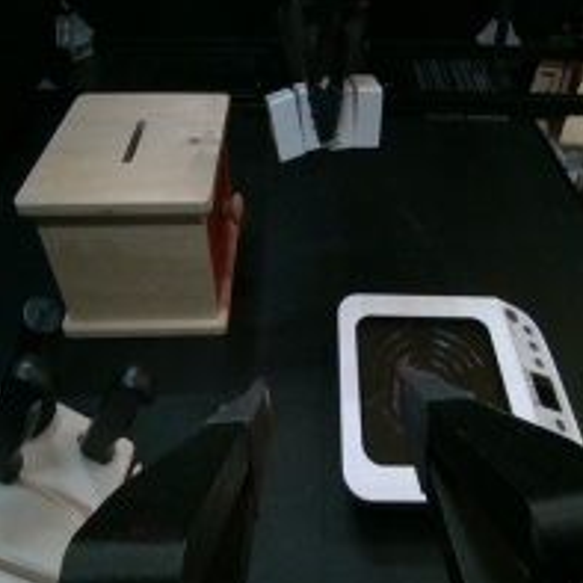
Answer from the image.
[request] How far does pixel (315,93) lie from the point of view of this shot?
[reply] From the lens, pixel (315,93) is about 0.323 m away.
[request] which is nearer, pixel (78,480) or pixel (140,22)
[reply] When pixel (78,480) and pixel (140,22) are compared by distance to the camera, the closer is pixel (78,480).
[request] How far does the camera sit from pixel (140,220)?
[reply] The estimated depth of pixel (140,220) from the camera is 0.384 m.
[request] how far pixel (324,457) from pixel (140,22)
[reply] From pixel (324,457) to pixel (140,22) it is 0.733 m.
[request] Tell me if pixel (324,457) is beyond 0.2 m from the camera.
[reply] yes
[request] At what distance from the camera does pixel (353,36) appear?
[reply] Along the camera's viewing axis, pixel (353,36) is 0.334 m out.
